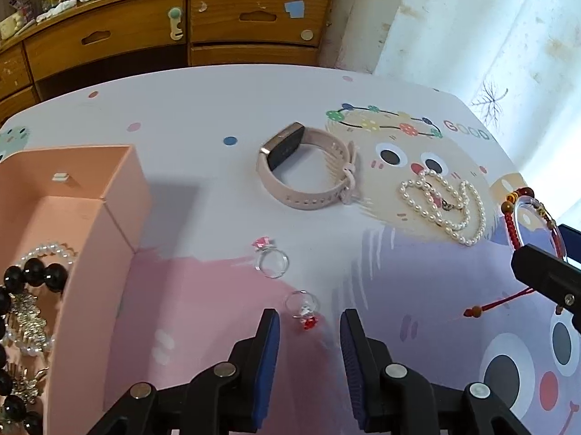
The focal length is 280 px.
Prompt: On which side should I place a label so it stays clear of the peach box at x=106, y=213, left or right?
Response: right

Prompt: If I push the peach box at x=106, y=213 from its left side, will it move toward the centre or away from the centre of the photo?
Response: toward the centre

